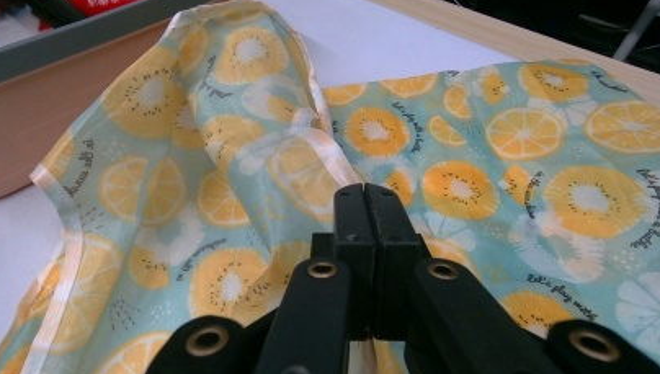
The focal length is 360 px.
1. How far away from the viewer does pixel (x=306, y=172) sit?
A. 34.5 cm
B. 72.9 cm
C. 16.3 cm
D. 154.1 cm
C
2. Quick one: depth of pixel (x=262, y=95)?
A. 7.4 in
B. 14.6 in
A
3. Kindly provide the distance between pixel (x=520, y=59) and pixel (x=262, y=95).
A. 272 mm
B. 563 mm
A
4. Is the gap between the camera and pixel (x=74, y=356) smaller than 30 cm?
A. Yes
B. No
A
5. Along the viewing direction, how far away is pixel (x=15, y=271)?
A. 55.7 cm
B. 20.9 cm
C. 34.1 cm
B
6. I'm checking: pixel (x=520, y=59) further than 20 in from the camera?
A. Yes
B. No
B
